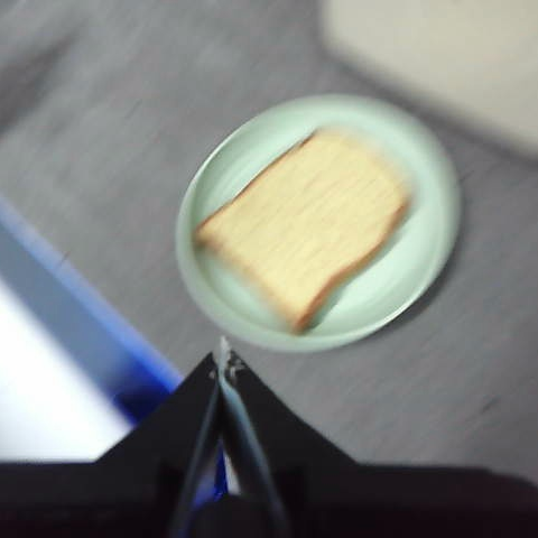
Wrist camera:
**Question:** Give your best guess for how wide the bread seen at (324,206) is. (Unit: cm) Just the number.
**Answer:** 14.2

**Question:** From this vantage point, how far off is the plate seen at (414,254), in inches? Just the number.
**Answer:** 14.6

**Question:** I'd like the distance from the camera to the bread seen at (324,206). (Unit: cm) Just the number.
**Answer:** 38.4

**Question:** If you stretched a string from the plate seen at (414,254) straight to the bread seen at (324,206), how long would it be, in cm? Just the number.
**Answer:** 7.4

